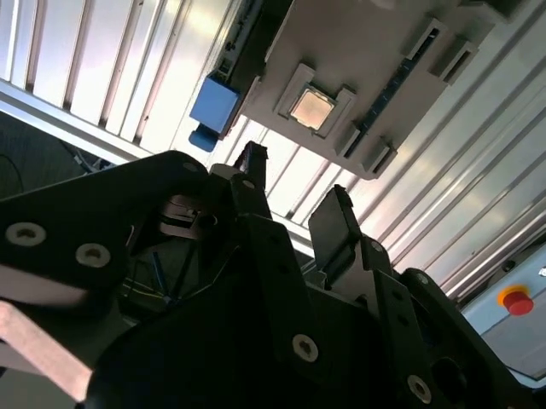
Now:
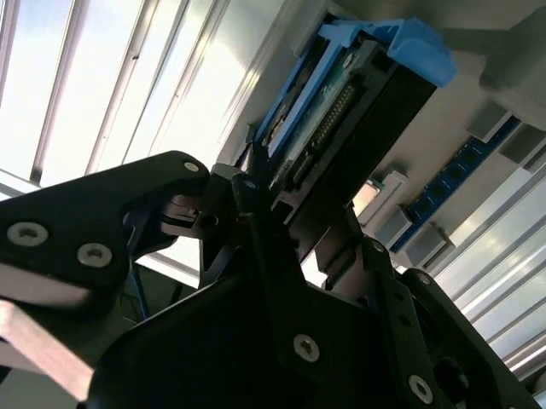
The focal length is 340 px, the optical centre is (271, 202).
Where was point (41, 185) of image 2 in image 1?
[72, 113]
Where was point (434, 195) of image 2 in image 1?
[377, 108]
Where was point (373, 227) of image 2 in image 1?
[332, 142]
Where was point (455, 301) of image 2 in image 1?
[410, 211]
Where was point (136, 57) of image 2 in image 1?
[142, 3]
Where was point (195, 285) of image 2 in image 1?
hidden
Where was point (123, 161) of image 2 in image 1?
[134, 91]
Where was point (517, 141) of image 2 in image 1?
[440, 61]
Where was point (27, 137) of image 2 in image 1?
[61, 73]
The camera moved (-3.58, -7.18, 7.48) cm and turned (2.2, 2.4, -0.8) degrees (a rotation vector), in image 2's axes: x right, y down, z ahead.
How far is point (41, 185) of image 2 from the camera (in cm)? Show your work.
Match in image 1: (72, 113)
Lens distortion: small
With the camera's turn undone = (72, 113) rotated by (-2.2, -2.4, 0.8) degrees = (56, 122)
Disparity in y = 122 - 185 = -63 px
Pixels from centre = 122 - 202 = -80 px
Depth = (focal length · move down - pixels from centre · move ahead) / disparity = (340 · (-7.18) - (-80) · 7.48) / (-63) = (-2441.2 - (-598.4)) / (-63) = -1842.8 / (-63) = 29.3 cm
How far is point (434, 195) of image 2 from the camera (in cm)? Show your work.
Match in image 1: (377, 108)
Lens distortion: small
With the camera's turn undone = (377, 108) rotated by (-2.2, -2.4, 0.8) degrees = (362, 124)
Disparity in x = 362 - 434 = -72 px
Pixels from centre = 362 - 271 = 91 px
Depth = (focal length · move right - pixels from centre · move ahead) / disparity = (340 · (-3.58) - 91 · 7.48) / (-72) = (-1217.2 - 680.68) / (-72) = -1897.88 / (-72) = 26.4 cm
